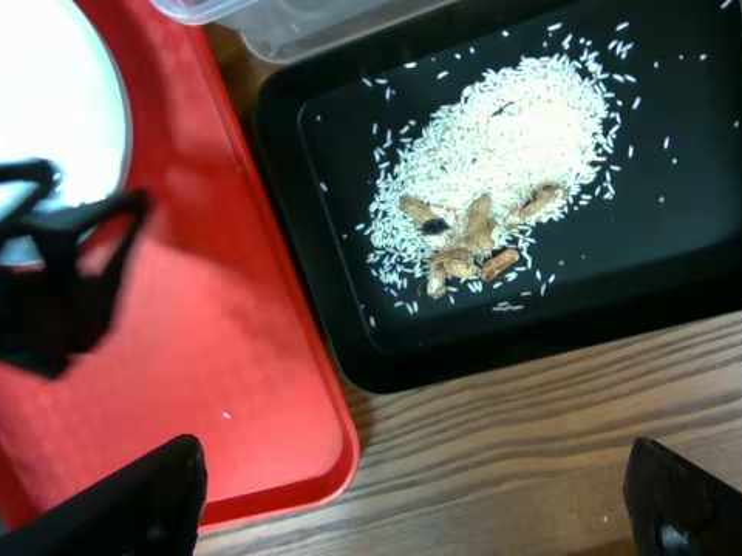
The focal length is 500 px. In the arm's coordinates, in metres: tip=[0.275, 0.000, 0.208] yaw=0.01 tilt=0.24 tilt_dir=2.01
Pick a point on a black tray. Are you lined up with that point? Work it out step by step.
Black tray: pixel (719, 237)
Spot straight below the gripper: (451, 265)
Gap right in the image ≈ 0.151 m
Gap up in the image ≈ 0.017 m
Image right, in the arm's axes = (cos(yaw), sin(yaw)) = (cos(0.01), sin(0.01)) = (1.000, 0.010)
Image up, in the arm's axes = (-sin(yaw), cos(yaw)) = (-0.010, 1.000)
Move = gap right × image right + gap up × image up = 0.151 × (1.000, 0.010) + 0.017 × (-0.010, 1.000) = (0.151, 0.019) m
Target = tip + move = (0.275, 0.000) + (0.151, 0.019) = (0.426, 0.019) m
Distance to move = √(0.151² + 0.019²) = 0.152 m
Lined up (within 0.02 m)? 0.152 ≥ 0.02, so no
